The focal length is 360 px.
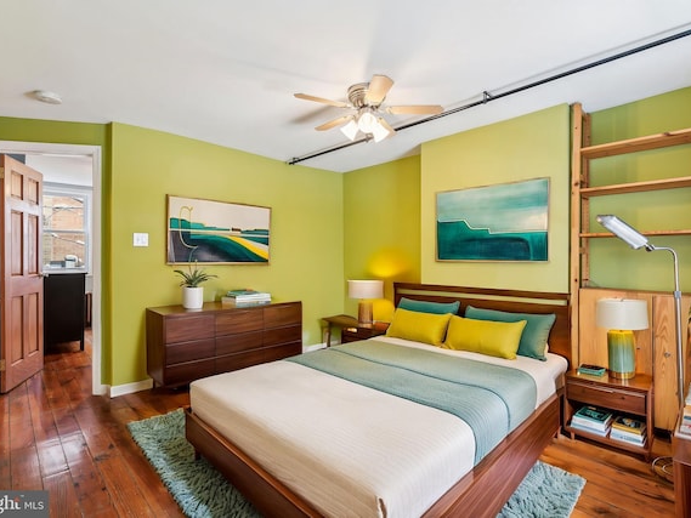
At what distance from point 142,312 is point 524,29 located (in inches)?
150

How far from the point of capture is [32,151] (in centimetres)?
328

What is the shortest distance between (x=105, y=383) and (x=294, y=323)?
6.16 feet

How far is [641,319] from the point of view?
7.64 feet

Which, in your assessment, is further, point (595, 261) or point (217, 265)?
point (217, 265)

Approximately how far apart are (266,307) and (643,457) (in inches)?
130

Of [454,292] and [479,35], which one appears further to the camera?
[454,292]

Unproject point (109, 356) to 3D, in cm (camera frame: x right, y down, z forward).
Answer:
(-221, 91, 341)

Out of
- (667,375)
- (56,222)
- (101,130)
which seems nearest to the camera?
(667,375)

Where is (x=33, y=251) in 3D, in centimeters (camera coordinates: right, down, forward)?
(-332, -8, 389)

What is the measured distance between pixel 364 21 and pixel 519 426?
2.40 m

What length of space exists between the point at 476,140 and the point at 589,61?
1163 mm

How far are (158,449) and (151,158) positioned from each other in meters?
2.61

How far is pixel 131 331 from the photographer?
137 inches

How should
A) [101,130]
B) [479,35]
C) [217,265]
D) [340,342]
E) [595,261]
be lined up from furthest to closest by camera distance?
[340,342] → [217,265] → [101,130] → [595,261] → [479,35]

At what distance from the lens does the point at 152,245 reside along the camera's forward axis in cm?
359

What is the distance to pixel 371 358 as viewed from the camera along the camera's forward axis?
268 centimetres

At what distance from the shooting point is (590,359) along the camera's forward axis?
2754 millimetres

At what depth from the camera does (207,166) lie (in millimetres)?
3930

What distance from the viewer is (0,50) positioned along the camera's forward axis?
2.20 meters

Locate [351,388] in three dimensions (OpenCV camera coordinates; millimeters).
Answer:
(37, 759, 2092)

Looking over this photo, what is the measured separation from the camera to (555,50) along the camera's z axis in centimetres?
212

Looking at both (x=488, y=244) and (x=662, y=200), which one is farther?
(x=488, y=244)
